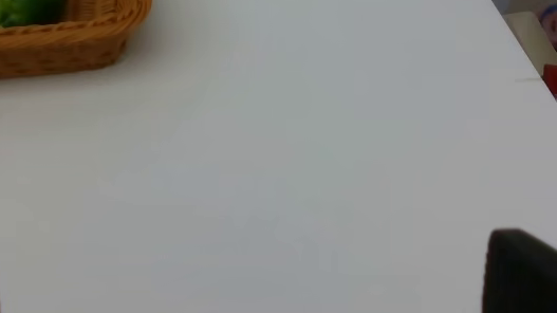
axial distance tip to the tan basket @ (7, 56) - 36.5cm.
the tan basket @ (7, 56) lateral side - Left.
